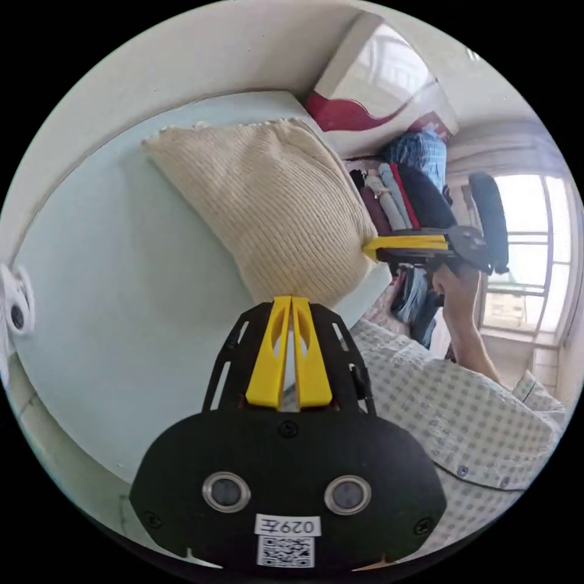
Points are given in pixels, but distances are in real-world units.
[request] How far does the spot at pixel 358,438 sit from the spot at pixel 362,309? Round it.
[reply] 37 cm
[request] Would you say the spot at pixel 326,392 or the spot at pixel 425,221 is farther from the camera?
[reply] the spot at pixel 425,221
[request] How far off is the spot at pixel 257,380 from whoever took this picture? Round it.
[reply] 7 cm
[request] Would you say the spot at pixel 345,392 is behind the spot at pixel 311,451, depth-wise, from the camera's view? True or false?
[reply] true
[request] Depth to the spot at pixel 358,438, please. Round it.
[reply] 4 cm
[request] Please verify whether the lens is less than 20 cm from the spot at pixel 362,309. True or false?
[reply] false
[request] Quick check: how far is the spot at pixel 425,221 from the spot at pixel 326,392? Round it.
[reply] 59 cm
